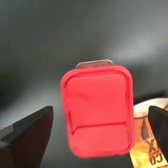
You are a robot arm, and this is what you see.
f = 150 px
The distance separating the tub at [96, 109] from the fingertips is 0.9 cm.
